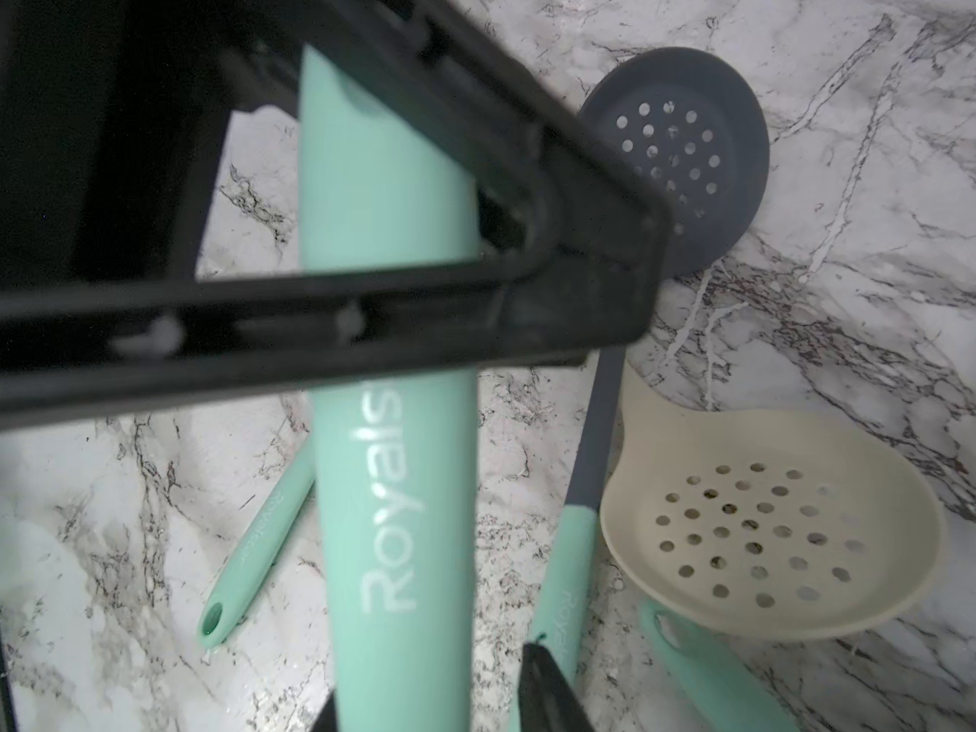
The distance between the lens and the grey shaft is 21.2 cm.
To bring the tool in line with the grey shaft, nudge it right.
